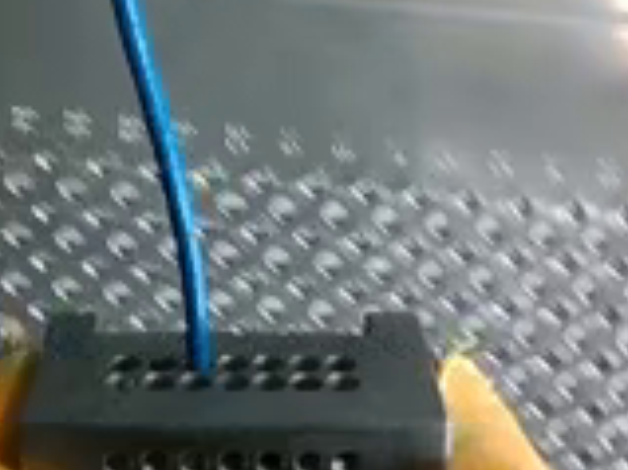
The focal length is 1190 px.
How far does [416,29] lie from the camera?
1.425 ft

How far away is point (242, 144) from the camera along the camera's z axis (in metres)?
0.442

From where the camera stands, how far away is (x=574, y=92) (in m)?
0.445

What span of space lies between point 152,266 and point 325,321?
0.072 m

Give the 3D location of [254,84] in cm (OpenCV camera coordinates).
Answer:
(-2.2, -5.5, 43.6)

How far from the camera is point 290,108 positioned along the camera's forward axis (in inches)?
17.31

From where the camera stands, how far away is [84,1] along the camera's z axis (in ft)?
1.387

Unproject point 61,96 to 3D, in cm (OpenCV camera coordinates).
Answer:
(-9.3, -5.1, 43.2)

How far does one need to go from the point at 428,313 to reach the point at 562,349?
5.5 cm

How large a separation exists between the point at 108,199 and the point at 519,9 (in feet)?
0.544

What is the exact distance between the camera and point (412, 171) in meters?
0.450

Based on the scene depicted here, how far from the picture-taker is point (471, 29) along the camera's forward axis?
436mm

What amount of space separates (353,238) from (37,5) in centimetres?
14.7

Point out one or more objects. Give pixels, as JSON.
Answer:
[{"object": "blue cable", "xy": [144, 84]}, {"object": "grey connector", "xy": [235, 420]}]

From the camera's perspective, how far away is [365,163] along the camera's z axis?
0.448m

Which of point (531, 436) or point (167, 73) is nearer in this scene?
point (167, 73)

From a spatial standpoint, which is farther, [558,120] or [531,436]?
[531,436]
